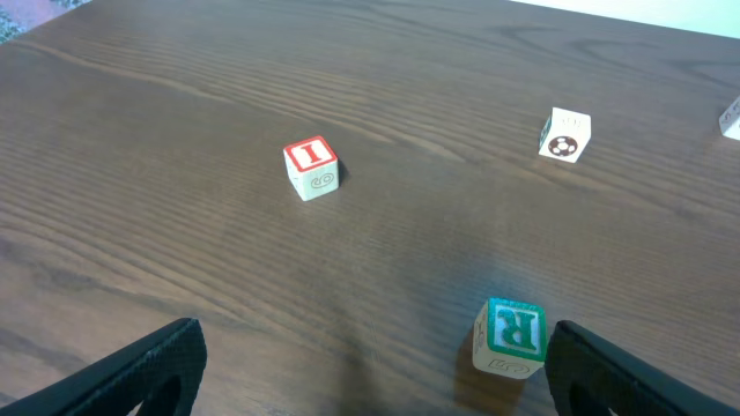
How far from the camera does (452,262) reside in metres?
0.248

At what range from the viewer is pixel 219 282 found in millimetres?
235

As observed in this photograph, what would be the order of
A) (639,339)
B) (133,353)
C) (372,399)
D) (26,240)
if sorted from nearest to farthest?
1. (133,353)
2. (372,399)
3. (639,339)
4. (26,240)

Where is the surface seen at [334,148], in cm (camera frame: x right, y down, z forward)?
(-3.3, -5.0, 31.6)

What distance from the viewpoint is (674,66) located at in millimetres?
420

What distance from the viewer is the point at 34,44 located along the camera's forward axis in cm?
41.5

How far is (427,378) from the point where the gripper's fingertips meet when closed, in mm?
125

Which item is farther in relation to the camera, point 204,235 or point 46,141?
point 46,141

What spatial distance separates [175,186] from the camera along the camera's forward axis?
28.5cm

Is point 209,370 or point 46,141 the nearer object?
point 209,370

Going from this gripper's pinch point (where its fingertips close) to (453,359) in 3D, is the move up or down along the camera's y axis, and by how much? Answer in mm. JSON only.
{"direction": "down", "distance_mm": 51}

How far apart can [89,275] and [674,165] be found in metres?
0.449

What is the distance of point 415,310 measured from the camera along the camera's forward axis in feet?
0.742

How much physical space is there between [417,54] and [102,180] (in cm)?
32.7

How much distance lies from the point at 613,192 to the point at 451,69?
0.202m

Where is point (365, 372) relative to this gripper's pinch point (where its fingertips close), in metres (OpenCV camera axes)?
(-0.003, 0.055, 0.108)

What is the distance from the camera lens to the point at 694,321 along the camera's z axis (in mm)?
226

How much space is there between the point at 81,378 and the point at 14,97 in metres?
0.431

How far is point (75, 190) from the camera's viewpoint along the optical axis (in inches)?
11.03

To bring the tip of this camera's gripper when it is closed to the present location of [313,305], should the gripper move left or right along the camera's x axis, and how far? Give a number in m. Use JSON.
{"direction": "left", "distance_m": 0.035}

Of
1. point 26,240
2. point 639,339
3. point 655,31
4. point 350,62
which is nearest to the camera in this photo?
point 639,339

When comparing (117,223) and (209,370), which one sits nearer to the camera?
(209,370)

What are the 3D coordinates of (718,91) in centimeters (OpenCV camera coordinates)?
(36.0, -12.2, 38.8)

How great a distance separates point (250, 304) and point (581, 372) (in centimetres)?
19.0

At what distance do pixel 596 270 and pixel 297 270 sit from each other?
0.196m

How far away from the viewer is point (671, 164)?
0.316 metres

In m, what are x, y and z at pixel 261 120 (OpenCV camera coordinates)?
(-0.101, -0.079, 0.338)
